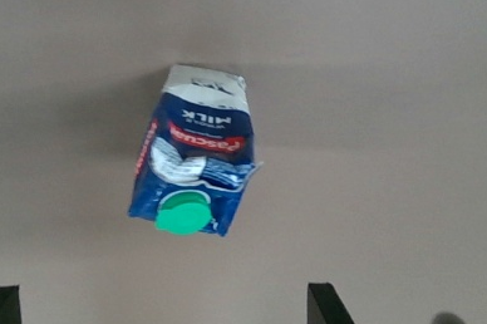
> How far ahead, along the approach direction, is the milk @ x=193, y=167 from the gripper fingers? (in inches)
5.4 inches
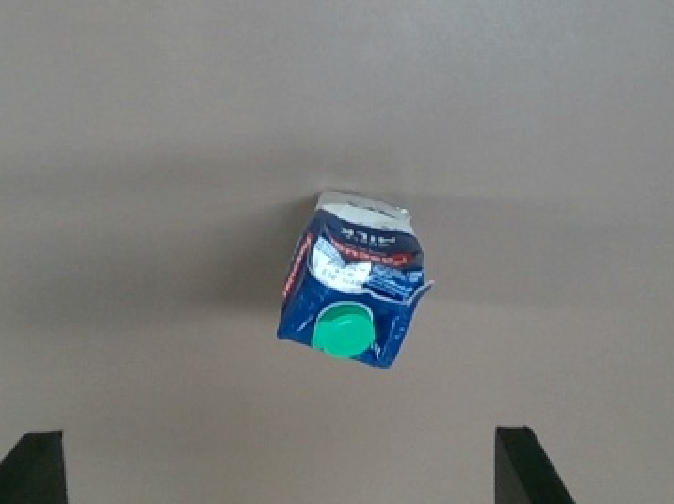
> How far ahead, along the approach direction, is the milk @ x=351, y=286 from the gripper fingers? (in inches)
9.3 inches
